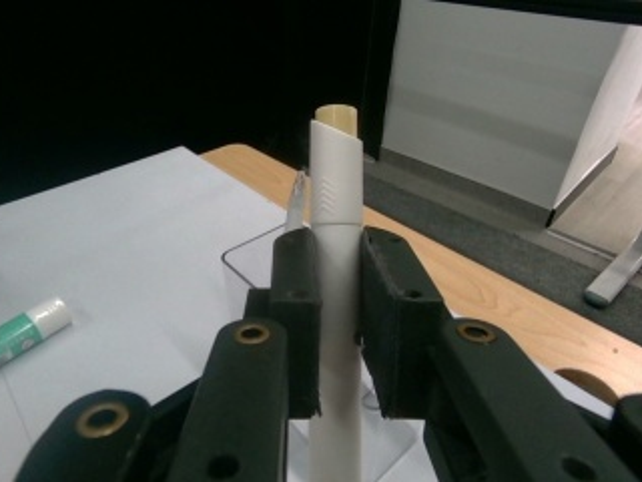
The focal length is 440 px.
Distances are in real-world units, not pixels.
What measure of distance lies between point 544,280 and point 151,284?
1.337m

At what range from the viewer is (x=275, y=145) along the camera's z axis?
156.5cm

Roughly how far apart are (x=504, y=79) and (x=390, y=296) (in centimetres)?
165.6

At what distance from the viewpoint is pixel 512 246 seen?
61.18 inches

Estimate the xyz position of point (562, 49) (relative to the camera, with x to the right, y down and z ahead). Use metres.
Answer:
(0.734, -0.584, 1.359)

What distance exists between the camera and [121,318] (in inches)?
13.79

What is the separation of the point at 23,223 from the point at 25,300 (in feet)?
0.421

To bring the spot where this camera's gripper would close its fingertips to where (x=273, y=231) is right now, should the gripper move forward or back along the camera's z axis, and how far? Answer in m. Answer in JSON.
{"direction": "forward", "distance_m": 0.172}

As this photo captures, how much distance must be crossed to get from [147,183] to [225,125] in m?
0.843

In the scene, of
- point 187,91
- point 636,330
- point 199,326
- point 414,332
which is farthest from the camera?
point 636,330

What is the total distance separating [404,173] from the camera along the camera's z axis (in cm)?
192.7

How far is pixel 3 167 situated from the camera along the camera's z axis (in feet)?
2.833

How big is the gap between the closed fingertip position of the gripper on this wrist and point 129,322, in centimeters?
29.1

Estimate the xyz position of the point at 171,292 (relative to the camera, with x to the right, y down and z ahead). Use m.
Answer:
(-0.132, 0.045, 0.378)

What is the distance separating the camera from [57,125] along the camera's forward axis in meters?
0.917

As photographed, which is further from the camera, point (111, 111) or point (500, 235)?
point (500, 235)

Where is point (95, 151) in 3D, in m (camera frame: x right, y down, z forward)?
(-0.540, -0.214, 1.012)

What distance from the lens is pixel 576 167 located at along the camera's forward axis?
1.590 m

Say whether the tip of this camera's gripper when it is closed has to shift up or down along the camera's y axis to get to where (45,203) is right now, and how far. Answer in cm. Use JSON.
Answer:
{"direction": "up", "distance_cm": 4.9}

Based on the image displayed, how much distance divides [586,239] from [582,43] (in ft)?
2.150

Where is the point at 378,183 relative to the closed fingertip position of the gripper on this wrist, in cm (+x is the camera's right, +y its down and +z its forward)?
(23.8, -25.0, 176.3)

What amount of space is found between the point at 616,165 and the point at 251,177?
2086 millimetres

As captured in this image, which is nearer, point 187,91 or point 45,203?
point 45,203

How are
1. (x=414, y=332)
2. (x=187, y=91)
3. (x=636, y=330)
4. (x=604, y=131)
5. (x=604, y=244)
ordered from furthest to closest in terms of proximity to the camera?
(x=604, y=131)
(x=604, y=244)
(x=636, y=330)
(x=187, y=91)
(x=414, y=332)

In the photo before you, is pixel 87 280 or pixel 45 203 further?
pixel 45 203

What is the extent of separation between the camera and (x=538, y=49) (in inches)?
55.15

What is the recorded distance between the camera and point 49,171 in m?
0.943
